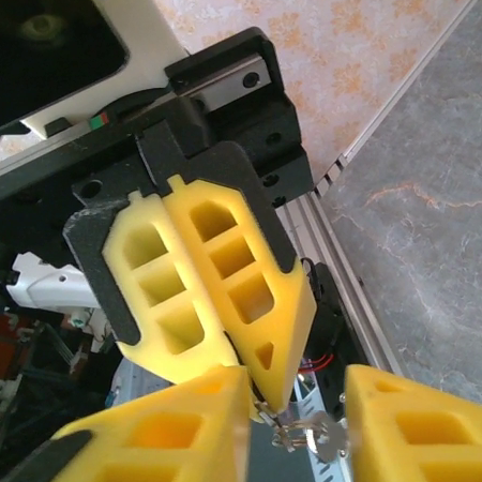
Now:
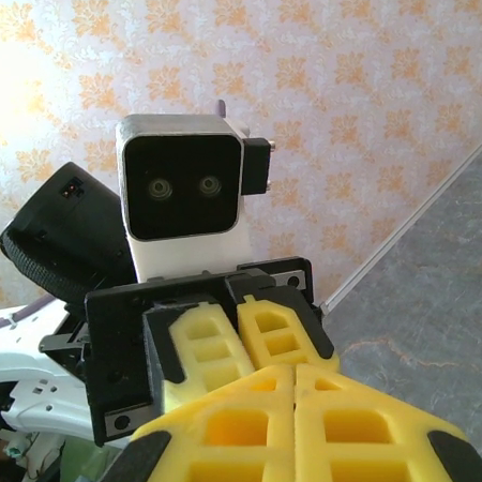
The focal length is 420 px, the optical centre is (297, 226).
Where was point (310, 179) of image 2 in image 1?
[312, 11]
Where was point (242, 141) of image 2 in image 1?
moved
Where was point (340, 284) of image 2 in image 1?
[358, 133]
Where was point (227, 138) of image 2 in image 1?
moved
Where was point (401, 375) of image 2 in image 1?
[428, 219]
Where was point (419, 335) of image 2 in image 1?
[447, 176]
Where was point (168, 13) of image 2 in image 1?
out of view
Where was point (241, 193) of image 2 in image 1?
moved
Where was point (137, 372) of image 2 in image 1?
moved
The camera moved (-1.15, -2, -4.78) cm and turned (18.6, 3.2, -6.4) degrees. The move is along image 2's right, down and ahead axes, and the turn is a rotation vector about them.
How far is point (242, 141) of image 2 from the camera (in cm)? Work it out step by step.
Same point in image 1: it moved, so can't triangulate
Depth ~ 15.7 cm
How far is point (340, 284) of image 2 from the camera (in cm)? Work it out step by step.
Same point in image 1: (358, 133)
Lens distortion: small
Without the rotation = (358, 133) rotated by (-18.6, -3.2, 6.4) degrees = (335, 277)
Disparity in y = 277 - 284 = -7 px, too small to triangulate
Depth ~ 77.7 cm
